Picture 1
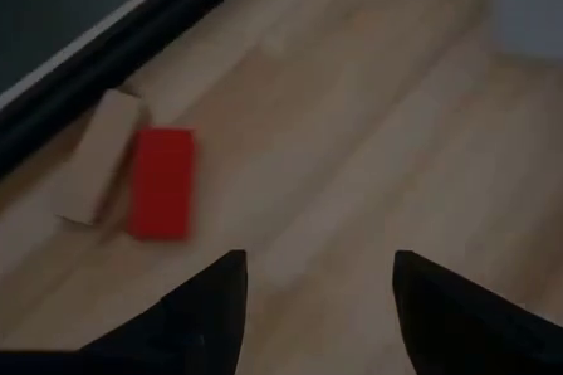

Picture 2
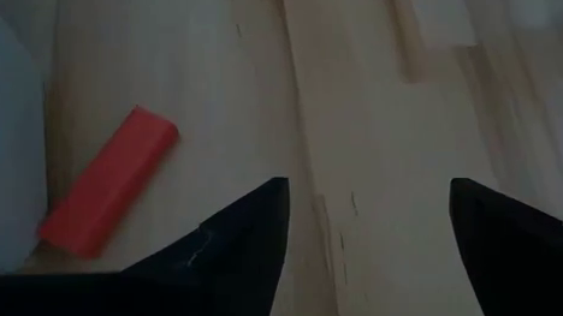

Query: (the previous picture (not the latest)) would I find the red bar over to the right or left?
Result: left
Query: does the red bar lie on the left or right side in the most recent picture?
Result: left
